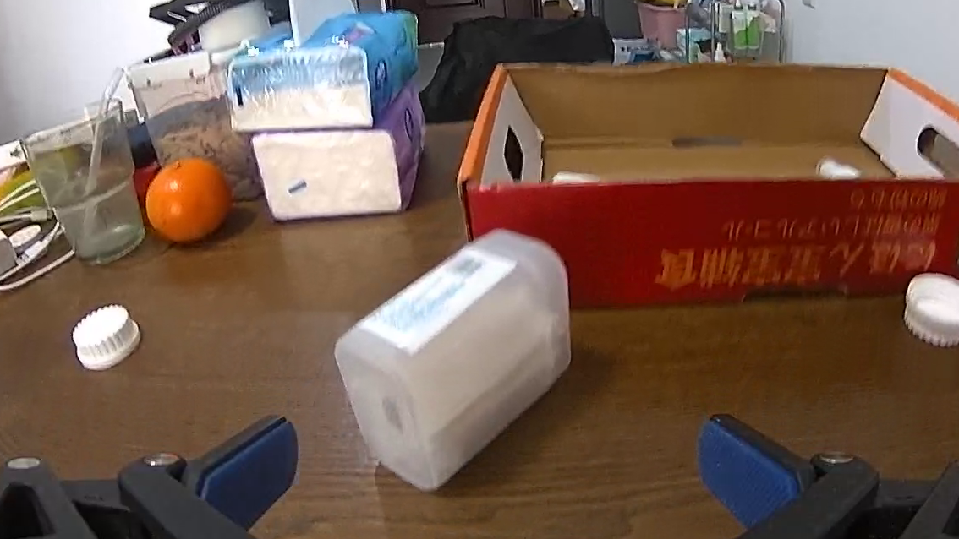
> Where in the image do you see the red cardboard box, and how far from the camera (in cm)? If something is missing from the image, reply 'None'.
(x=758, y=243), 28.7 cm
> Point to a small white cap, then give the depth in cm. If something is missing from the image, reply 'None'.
(x=106, y=336), 30.4 cm
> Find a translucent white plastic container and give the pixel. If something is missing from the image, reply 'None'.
(x=457, y=357)
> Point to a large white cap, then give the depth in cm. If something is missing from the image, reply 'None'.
(x=941, y=308), 26.0 cm
